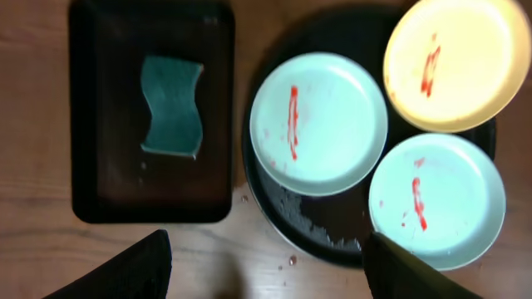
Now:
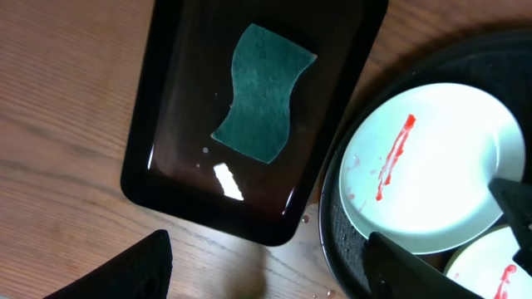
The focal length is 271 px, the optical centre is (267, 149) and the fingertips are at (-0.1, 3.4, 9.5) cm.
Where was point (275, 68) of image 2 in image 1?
[174, 81]
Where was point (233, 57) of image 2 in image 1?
[142, 84]
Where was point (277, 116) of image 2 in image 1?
[188, 115]
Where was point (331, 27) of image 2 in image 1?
[208, 44]
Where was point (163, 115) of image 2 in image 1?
[99, 146]
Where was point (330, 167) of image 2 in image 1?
[245, 144]
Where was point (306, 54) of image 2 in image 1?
[193, 64]
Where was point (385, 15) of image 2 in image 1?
[235, 27]
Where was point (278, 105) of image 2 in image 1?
[186, 107]
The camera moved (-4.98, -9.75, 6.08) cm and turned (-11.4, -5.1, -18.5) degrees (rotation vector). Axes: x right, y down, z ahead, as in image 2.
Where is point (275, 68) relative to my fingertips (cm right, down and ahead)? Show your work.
Match in image 1: (174, 81)
Lens distortion: small
With the camera's turn undone = (174, 81) rotated by (11.4, 5.1, 18.5) degrees = (230, -2)
Shift in y = -2 - 68 = -70 px
Pixels from centre = -2 - 149 = -151 px
Depth = (focal length * move down - pixels from centre * move ahead) / shift = (271 * (-9.75) - (-151) * 6.08) / (-70) = (-2642.25 - (-918.08)) / (-70) = -1724.17 / (-70) = 24.6 cm
Right of the camera = (x - centre x) * depth / focal length = (275 - 267) * 24.6 / 271 = 0.7 cm
Down from the camera = (y - centre y) * depth / focal length = (68 - 149) * 24.6 / 271 = -7.4 cm
From the fingertips = (right, down, depth) - fingertips = (0.7, -7.4, 24.6) - (-0.1, 3.4, 9.5) = (0.8, -10.8, 15.1) cm
Between the fingers? no
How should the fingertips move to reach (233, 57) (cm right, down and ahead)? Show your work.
Match in image 1: (142, 84)
Lens distortion: small
With the camera's turn undone = (142, 84) rotated by (11.4, 5.1, 18.5) degrees = (198, -8)
Shift in y = -8 - 57 = -65 px
Pixels from centre = -8 - 149 = -157 px
Depth = (focal length * move down - pixels from centre * move ahead) / shift = (271 * (-9.75) - (-157) * 6.08) / (-65) = (-2642.25 - (-954.56)) / (-65) = -1687.69 / (-65) = 26.0 cm
Right of the camera = (x - centre x) * depth / focal length = (233 - 267) * 26.0 / 271 = -3.3 cm
Down from the camera = (y - centre y) * depth / focal length = (57 - 149) * 26.0 / 271 = -8.8 cm
From the fingertips = (right, down, depth) - fingertips = (-3.3, -8.8, 26.0) - (-0.1, 3.4, 9.5) = (-3.2, -12.2, 16.5) cm
Between the fingers? no
